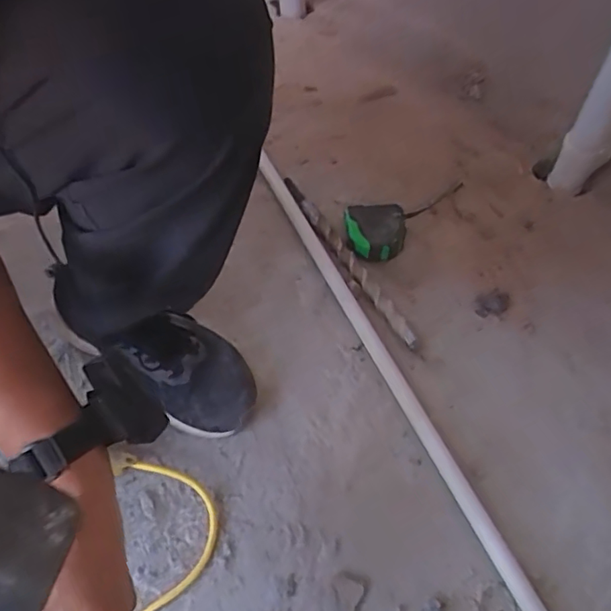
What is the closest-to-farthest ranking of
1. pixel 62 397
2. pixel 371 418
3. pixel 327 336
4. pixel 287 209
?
pixel 62 397
pixel 371 418
pixel 327 336
pixel 287 209

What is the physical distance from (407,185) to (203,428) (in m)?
0.531

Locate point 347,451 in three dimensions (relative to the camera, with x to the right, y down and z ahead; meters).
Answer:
(0.048, 0.165, 0.610)

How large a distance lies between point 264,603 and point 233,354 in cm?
26.7

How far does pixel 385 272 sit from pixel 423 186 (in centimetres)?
23.2

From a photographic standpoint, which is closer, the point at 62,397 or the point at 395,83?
the point at 62,397

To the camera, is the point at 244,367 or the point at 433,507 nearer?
the point at 433,507

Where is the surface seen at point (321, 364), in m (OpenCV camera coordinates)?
(0.020, 0.074, 0.679)

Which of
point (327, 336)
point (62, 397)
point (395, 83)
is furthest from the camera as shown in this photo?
point (395, 83)

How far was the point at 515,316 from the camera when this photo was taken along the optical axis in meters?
0.726

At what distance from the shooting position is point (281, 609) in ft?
1.738

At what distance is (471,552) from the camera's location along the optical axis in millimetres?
553

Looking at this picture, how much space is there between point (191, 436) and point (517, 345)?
0.420 metres

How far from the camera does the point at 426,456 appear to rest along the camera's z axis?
0.595 metres

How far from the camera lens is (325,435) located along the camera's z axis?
62.3 cm

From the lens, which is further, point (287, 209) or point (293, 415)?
point (287, 209)

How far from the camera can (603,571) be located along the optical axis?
0.529 m

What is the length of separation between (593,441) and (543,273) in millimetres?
277

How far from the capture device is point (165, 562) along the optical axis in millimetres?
550

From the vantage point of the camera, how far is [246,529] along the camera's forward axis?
1.858ft

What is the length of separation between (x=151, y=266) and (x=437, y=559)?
41.3 centimetres

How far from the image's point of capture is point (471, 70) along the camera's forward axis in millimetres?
919

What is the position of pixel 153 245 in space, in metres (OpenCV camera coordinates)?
(-0.106, -0.042, 0.374)
